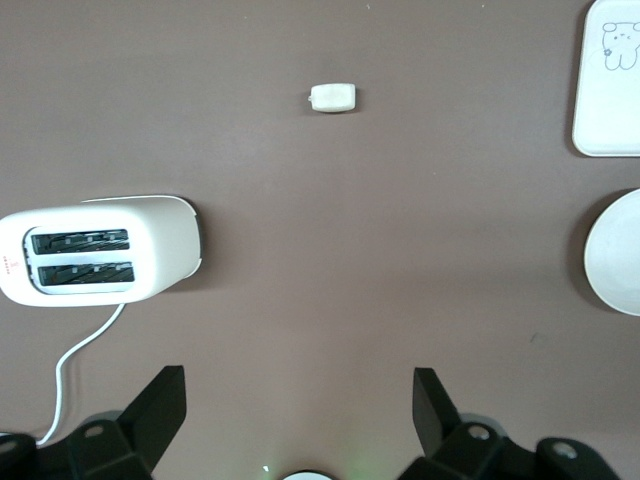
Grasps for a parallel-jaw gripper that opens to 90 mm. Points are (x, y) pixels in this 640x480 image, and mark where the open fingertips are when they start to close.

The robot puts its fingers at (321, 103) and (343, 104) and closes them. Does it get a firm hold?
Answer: No

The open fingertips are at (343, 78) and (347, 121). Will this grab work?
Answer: Yes

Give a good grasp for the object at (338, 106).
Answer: [[331, 82], [333, 119]]

